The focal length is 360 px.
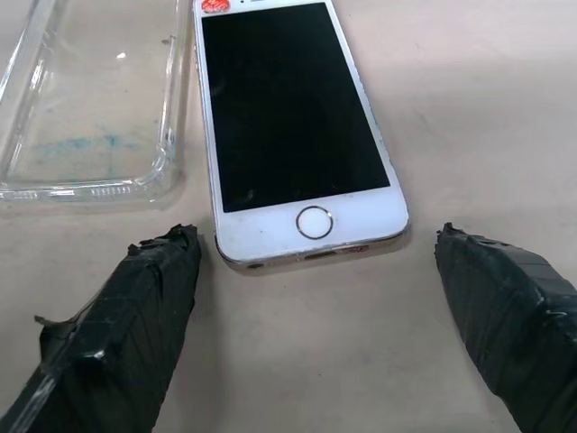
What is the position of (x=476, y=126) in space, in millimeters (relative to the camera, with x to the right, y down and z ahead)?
(66, -31, 123)

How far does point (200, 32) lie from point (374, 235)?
0.323 ft

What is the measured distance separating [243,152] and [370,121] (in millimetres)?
42

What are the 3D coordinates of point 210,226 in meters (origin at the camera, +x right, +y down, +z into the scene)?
(-0.023, 0.003, 0.110)

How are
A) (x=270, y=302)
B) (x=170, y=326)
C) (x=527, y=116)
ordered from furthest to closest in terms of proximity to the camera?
(x=527, y=116)
(x=270, y=302)
(x=170, y=326)

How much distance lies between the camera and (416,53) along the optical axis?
138mm

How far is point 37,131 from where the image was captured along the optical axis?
0.398 feet

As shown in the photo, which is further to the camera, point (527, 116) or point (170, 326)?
point (527, 116)

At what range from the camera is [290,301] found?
0.10m

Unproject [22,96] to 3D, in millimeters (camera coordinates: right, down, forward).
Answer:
(-95, -43, 128)

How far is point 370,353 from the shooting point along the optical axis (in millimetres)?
93

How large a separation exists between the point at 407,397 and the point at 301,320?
0.105ft

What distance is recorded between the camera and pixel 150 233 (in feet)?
0.35

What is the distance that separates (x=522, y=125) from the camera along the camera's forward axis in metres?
0.12

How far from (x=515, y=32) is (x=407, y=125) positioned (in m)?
0.07

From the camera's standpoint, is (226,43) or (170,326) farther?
(226,43)

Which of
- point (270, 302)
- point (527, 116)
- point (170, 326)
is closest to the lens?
point (170, 326)

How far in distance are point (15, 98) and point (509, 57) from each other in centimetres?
18.5

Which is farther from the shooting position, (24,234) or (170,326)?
(24,234)

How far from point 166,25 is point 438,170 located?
0.12 meters

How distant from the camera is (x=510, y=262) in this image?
0.227ft

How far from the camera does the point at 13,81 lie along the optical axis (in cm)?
13.0

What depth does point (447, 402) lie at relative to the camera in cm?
8.7
